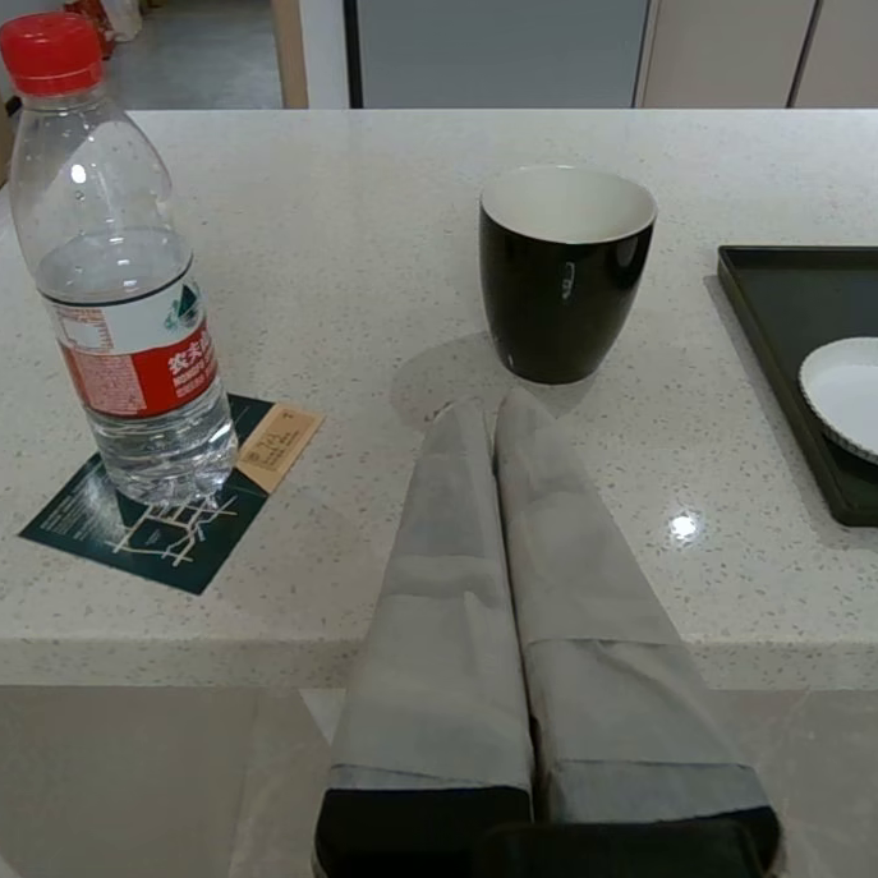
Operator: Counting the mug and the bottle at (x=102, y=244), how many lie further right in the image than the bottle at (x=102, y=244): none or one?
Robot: One
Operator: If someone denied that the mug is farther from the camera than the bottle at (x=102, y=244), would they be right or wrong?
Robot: Wrong
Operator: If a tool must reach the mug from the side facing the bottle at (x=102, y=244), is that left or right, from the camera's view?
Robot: Left
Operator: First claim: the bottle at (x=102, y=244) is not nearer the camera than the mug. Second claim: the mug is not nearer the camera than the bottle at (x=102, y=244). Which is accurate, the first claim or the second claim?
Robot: The second claim
